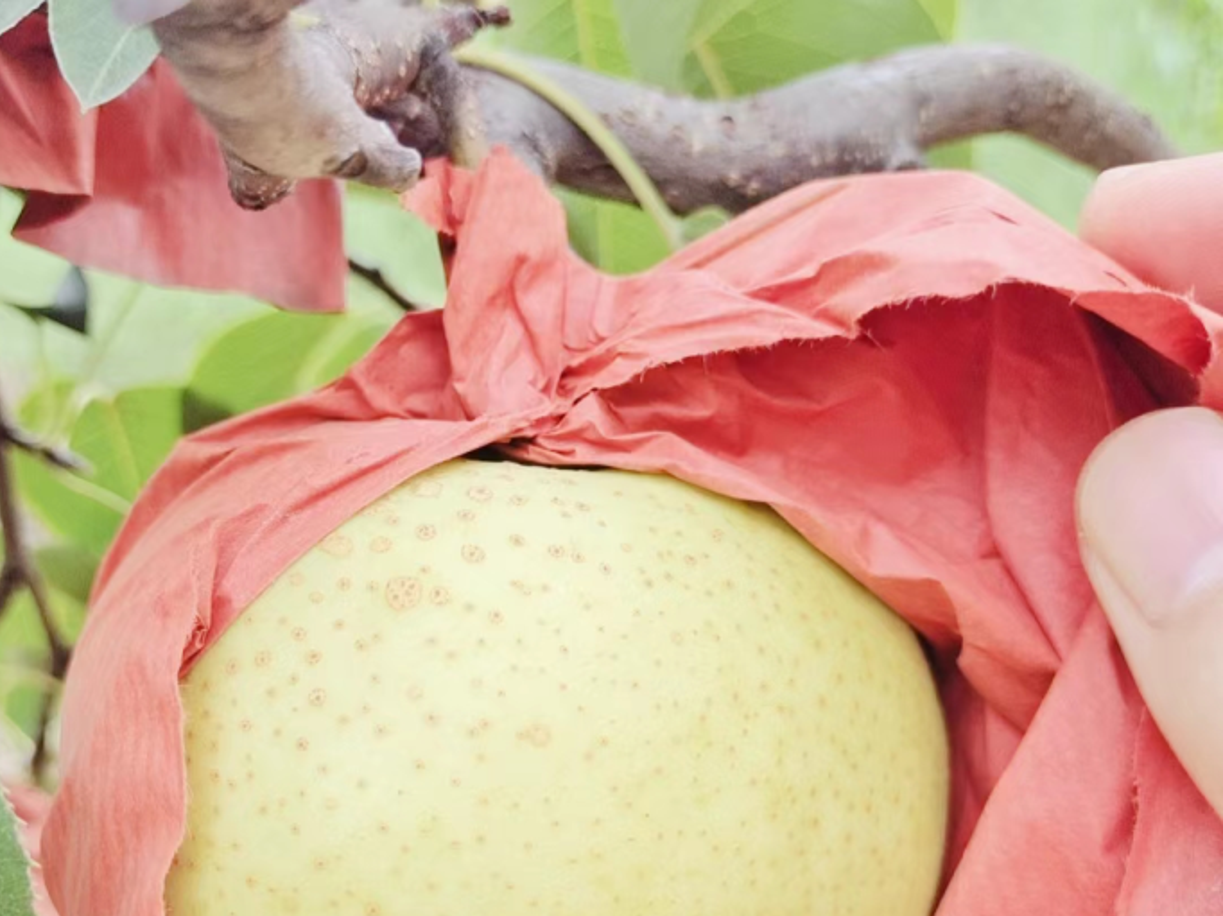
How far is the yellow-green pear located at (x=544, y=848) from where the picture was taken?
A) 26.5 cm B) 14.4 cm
A) 26.5 cm
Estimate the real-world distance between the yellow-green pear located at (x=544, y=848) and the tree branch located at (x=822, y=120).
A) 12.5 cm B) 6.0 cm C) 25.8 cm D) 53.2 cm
A) 12.5 cm
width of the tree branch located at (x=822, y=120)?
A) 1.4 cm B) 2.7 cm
A) 1.4 cm
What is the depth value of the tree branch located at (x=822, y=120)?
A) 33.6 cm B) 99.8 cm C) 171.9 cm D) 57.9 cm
A) 33.6 cm
